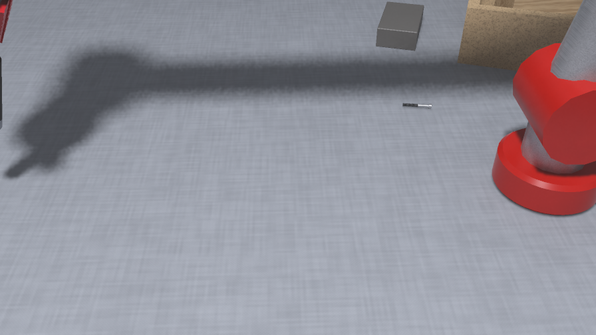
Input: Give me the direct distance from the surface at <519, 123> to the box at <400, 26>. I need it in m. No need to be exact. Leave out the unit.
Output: 0.22
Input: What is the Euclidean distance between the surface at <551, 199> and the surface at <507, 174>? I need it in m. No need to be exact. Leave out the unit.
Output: 0.04
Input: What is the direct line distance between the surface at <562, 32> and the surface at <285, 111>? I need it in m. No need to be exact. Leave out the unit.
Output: 0.34
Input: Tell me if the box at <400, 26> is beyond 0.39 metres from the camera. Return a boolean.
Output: true
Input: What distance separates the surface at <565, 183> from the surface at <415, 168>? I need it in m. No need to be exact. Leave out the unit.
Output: 0.14
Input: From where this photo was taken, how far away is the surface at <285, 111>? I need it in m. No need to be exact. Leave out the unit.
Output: 0.68
